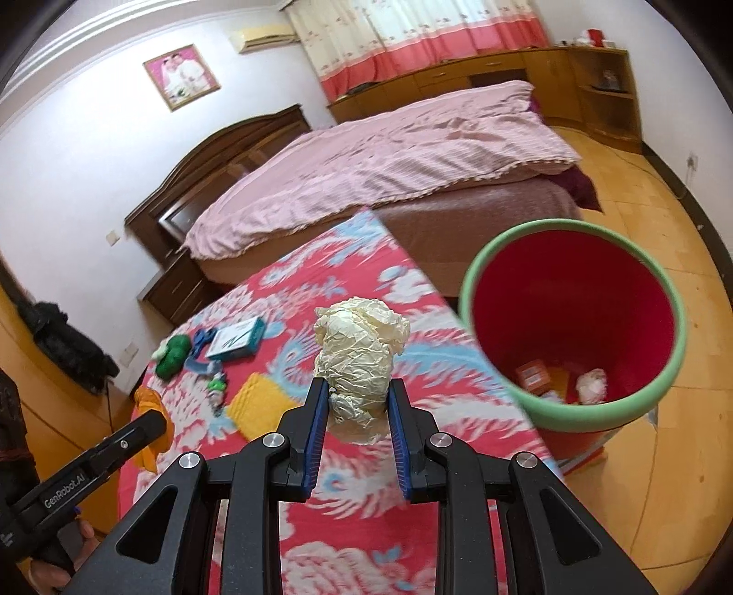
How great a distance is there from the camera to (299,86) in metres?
2.37

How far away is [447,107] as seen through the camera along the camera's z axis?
1.15 metres

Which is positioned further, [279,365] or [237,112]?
[237,112]

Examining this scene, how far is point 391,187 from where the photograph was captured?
69.7 centimetres

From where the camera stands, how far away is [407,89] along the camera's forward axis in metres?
2.20

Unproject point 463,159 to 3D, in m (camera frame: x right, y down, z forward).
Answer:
(0.244, -0.362, 0.565)

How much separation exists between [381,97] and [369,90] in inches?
6.65

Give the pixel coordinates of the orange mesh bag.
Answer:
[149, 398]

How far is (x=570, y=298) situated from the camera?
30.4 centimetres

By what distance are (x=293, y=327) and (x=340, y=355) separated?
0.731 feet

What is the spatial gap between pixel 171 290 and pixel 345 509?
176.7cm

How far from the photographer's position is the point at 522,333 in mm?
357

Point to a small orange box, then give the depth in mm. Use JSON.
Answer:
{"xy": [534, 375], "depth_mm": 346}

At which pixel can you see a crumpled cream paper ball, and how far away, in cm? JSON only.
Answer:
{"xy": [360, 353], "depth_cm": 11.4}

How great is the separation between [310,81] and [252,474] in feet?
12.16

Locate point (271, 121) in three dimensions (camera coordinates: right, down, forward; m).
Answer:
(-0.848, -1.841, 2.169)

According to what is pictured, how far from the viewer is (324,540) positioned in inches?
5.79

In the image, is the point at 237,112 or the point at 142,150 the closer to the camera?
the point at 142,150

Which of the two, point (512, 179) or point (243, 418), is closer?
point (243, 418)

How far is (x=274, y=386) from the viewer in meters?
0.26
